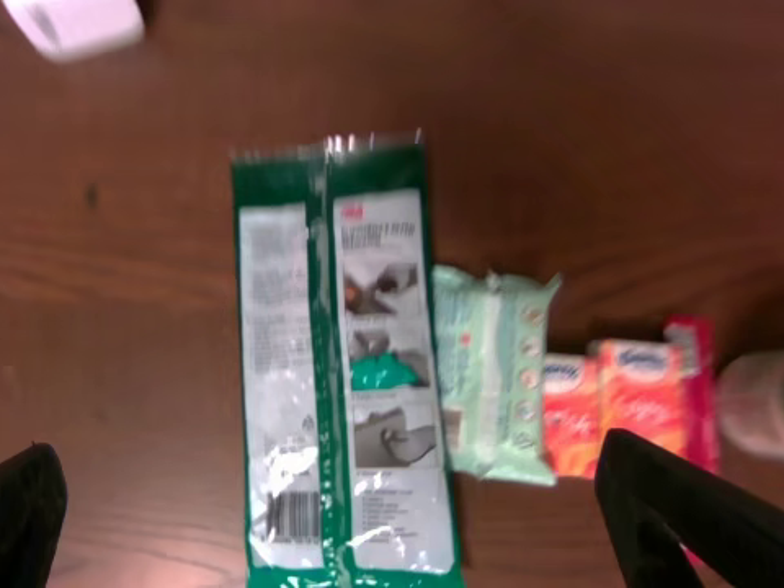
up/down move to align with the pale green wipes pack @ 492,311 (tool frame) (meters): down 0.077
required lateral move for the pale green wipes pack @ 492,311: right
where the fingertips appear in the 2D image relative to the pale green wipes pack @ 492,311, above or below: below
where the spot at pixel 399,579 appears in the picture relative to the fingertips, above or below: below
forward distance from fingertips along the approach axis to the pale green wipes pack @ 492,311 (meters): 0.225
